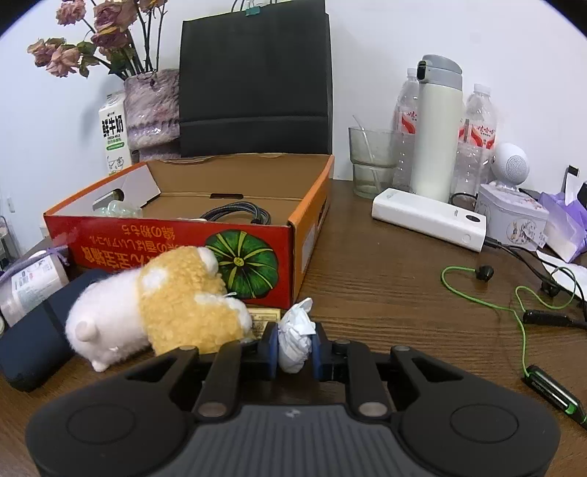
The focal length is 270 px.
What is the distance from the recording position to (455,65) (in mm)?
240

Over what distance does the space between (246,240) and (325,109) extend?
27.4 cm

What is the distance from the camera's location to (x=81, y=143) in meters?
0.573

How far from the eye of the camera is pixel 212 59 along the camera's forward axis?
335 millimetres

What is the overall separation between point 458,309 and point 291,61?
1.241ft

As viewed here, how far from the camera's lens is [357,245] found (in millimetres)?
288

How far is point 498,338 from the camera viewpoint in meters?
0.168

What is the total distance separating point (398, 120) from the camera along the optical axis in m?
0.397

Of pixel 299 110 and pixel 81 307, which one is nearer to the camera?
pixel 81 307

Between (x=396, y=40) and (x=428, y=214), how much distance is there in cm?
34.3

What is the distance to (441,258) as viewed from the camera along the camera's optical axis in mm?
266

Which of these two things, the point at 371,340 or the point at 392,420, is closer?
the point at 392,420

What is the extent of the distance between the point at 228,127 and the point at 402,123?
0.287 m

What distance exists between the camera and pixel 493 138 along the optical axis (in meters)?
0.351

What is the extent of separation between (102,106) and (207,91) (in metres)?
0.285

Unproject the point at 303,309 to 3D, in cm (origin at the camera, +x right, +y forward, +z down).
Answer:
(0.5, 14.2, 2.4)

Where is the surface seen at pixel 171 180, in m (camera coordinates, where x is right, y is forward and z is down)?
(-0.213, 0.422, -0.145)

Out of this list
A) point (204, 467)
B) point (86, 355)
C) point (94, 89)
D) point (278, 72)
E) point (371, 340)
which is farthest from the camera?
point (94, 89)

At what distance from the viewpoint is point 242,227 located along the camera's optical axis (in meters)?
0.169

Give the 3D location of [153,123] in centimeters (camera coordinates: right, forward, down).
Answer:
(-25.3, 39.6, -25.3)

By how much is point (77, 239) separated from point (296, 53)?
1.221ft

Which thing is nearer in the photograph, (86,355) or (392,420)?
(392,420)

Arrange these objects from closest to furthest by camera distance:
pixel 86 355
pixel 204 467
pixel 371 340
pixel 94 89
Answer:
pixel 204 467 < pixel 86 355 < pixel 371 340 < pixel 94 89
